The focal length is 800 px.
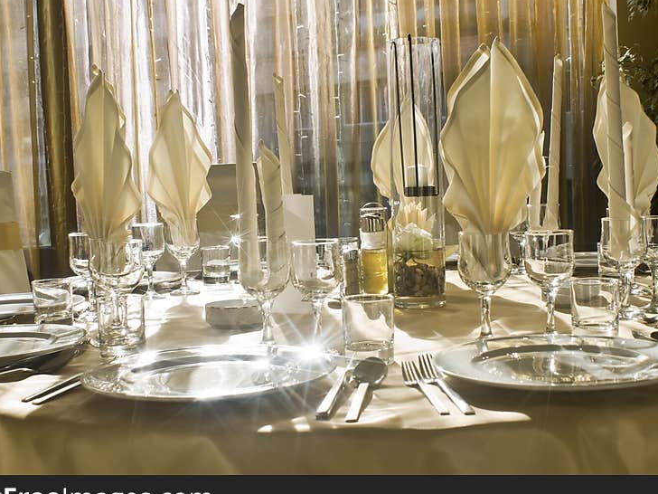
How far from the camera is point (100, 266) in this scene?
1.18 metres

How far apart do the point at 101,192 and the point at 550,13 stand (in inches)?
119

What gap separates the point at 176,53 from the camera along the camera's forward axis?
4208 millimetres

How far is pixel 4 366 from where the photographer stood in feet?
3.38

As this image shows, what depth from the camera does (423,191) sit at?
4.90 feet

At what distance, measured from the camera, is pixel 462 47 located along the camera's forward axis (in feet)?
12.8

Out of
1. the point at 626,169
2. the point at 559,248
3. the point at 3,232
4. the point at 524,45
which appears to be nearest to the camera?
the point at 559,248

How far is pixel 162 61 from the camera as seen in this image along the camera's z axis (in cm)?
427

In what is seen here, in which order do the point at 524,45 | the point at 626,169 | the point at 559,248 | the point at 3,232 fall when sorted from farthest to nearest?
the point at 524,45, the point at 3,232, the point at 626,169, the point at 559,248

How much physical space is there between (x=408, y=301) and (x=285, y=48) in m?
2.83

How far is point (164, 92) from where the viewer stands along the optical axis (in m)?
4.27

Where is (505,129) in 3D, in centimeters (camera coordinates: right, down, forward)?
(25, -17, 115)

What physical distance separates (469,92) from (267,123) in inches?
121

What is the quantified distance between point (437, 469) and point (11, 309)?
1.10 metres

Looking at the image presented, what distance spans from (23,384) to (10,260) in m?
1.46

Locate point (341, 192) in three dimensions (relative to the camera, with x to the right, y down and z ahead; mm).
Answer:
(62, -277, 4064)

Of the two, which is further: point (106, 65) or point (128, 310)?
point (106, 65)

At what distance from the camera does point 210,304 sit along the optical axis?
1.37 metres

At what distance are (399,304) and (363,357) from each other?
0.46 m

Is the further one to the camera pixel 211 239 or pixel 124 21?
pixel 124 21

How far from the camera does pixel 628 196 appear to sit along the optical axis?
47.2 inches

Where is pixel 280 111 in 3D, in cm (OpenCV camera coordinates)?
(-9, -26, 152)
